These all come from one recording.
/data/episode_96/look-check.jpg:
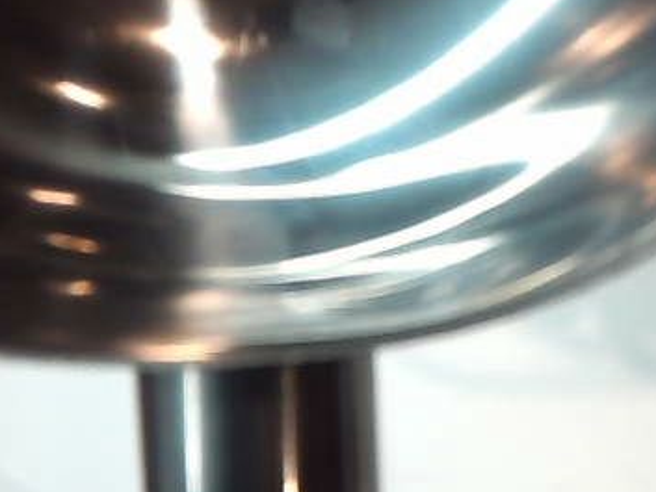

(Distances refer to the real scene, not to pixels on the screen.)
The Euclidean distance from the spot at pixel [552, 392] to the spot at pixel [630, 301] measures 5 cm.
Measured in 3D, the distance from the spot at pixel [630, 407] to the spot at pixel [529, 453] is 4 cm.
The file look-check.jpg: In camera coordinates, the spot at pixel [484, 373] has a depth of 32 cm.
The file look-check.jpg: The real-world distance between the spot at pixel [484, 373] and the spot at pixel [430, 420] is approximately 3 cm.
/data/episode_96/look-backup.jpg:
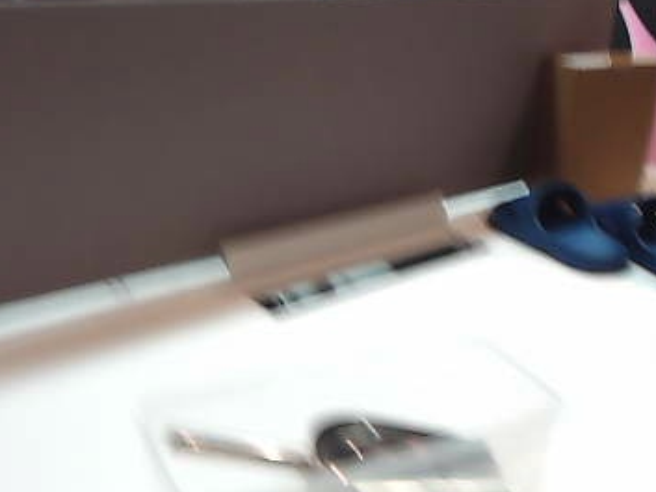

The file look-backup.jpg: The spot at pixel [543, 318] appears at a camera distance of 94 cm.
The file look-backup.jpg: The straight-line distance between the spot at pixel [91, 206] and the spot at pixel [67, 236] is 4 cm.
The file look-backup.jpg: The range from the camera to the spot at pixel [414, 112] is 112 cm.
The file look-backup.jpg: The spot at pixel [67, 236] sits 88 cm from the camera.
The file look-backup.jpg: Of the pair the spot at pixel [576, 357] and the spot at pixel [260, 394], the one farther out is the spot at pixel [576, 357].
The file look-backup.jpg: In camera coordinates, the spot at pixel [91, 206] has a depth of 88 cm.
